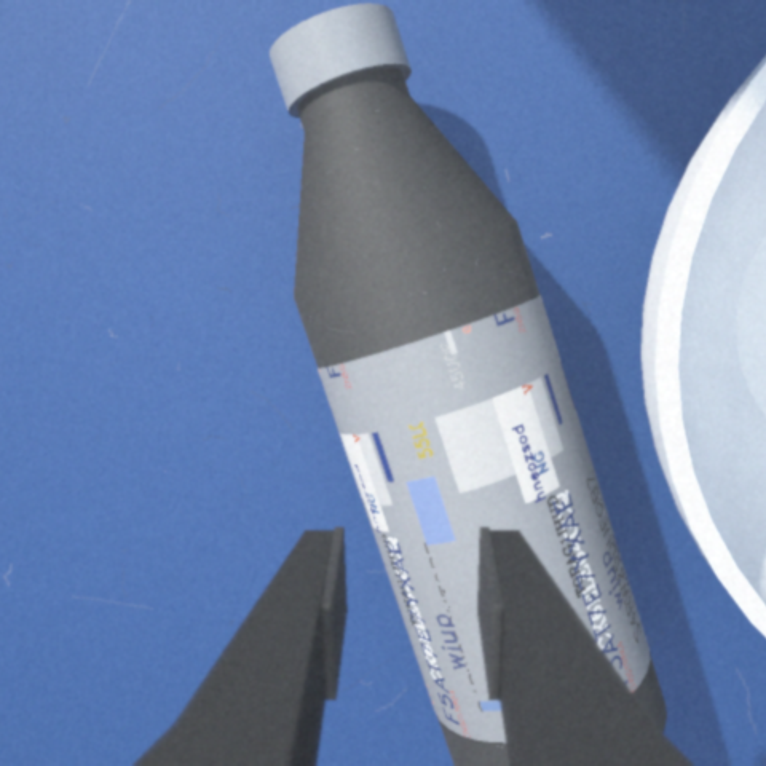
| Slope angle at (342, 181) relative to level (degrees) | 28 |
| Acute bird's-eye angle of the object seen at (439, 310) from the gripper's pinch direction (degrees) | 72 |
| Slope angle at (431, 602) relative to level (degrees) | 35 |
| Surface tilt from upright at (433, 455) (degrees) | 80 |
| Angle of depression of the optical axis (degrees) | 79 |
